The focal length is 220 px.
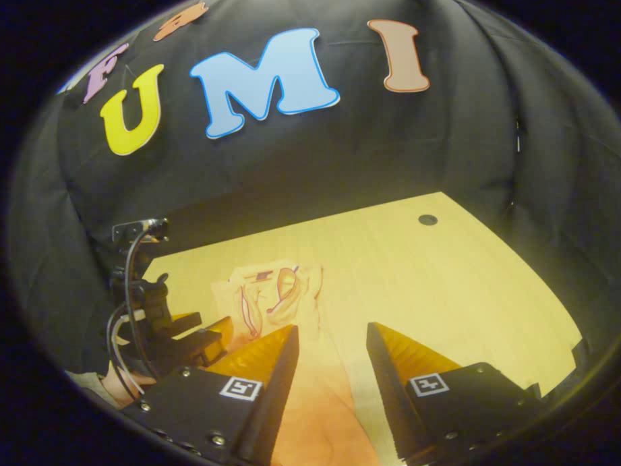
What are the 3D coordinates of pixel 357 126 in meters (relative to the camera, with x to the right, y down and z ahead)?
(0.114, -0.313, 0.487)

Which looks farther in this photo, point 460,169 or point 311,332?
point 460,169

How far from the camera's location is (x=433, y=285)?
0.329 metres

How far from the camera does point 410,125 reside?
481 mm

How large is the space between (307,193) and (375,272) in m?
0.325

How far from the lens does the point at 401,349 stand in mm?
97

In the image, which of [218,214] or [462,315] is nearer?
[462,315]

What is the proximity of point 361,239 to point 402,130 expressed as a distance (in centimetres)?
36.0

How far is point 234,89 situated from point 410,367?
0.630 metres

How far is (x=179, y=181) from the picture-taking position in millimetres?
545

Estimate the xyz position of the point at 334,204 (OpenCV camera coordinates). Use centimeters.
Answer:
(6.9, -9.5, 63.0)

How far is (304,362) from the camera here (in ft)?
0.872

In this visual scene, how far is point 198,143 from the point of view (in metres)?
0.486

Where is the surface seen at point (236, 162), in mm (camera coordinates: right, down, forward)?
(-202, -212, 532)

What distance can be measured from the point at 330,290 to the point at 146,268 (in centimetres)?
73.6

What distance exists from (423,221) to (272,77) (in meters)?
0.572

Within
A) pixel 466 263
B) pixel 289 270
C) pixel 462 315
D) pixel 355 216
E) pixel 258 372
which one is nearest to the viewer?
pixel 258 372

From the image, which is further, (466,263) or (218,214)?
(218,214)

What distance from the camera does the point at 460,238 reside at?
41.0 centimetres

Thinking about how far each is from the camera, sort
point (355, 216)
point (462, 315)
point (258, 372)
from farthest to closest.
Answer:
point (355, 216)
point (462, 315)
point (258, 372)

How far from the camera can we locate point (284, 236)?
62.7 centimetres

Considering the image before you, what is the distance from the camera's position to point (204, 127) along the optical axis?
1.514 ft

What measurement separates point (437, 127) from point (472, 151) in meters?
0.144
